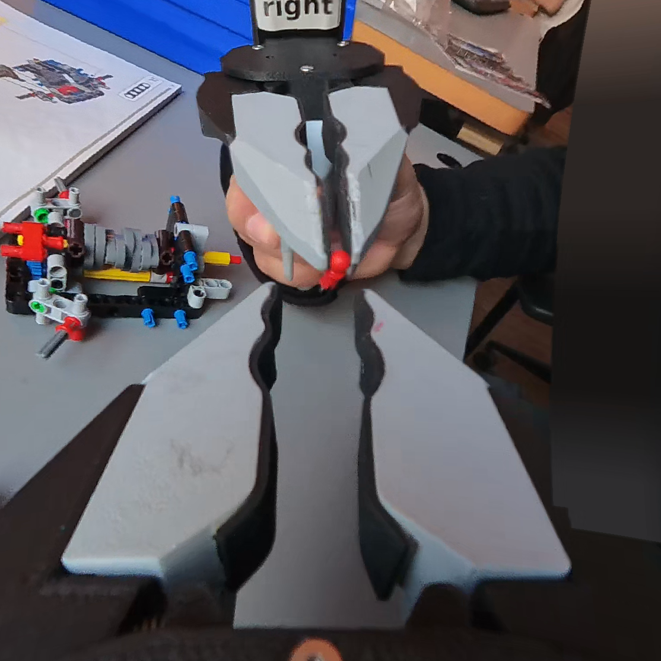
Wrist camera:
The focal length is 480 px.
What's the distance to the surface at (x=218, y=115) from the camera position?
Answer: Around 176 mm.
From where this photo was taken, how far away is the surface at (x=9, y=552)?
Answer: Around 64 mm.
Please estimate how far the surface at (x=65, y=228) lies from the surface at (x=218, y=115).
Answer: Around 107 mm.
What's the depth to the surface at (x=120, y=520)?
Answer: Around 68 mm.
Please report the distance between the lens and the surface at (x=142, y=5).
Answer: Around 441 mm.
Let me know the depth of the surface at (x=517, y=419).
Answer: Around 87 mm.
